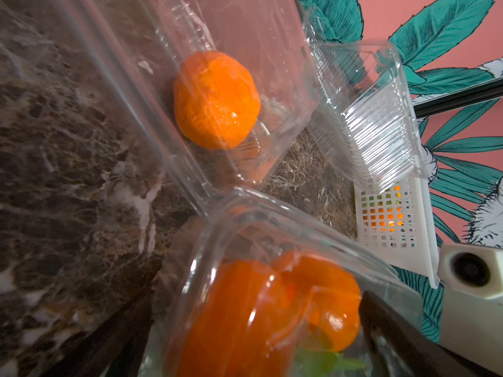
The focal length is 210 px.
Does the container @ (142, 37) lie left or right of the jaws?
Left
Would you need to slide right to line up with the orange @ (218, 102)?
No
How far should the hand move laterally to line up with the white perforated basket @ (395, 224) in centimeters? Write numbers in words.
Right: twenty-three centimetres
Advance the TCP 5 centimetres along its approach direction: would it remain short of the container @ (142, 37)?
Yes
